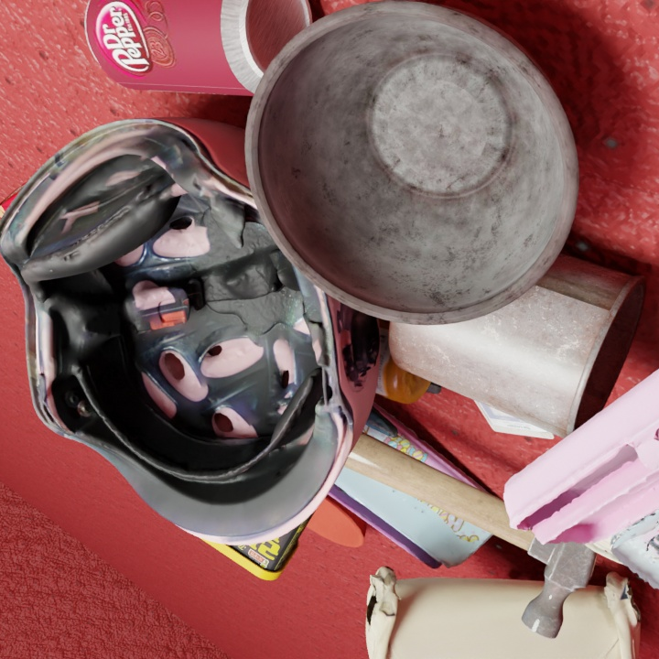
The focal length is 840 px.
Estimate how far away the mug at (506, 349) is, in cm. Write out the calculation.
Endpoints: (391, 323), (597, 413)
Real size ≈ 12.1 cm
Size in the image = √((597 - 391)² + (413 - 323)²) = 225 px
Depth = focal length · real size / size in the image = 840 · 12.1 / 225 = 45.2 cm
